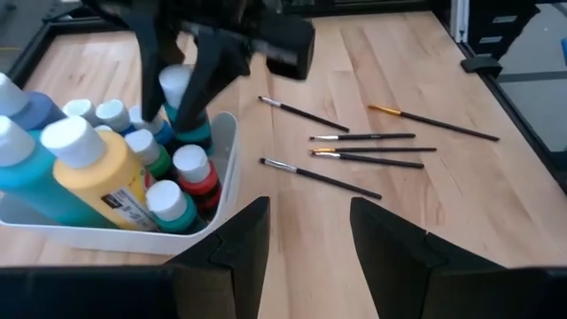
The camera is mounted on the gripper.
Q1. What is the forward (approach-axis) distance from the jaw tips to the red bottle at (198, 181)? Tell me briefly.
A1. Roughly 5.3 inches.

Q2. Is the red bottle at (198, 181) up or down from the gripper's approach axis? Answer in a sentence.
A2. In the gripper frame, the vertical direction toward the red bottle at (198, 181) is down.

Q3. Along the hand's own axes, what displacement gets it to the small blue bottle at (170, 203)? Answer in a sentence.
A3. Go 3.9 inches to the left, 2.0 inches down and 3.9 inches forward.

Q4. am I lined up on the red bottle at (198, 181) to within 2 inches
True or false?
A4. false

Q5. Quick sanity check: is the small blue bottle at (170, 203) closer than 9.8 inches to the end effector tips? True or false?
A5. true

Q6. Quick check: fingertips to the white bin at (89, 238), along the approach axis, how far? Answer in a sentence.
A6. It's 4.8 inches.

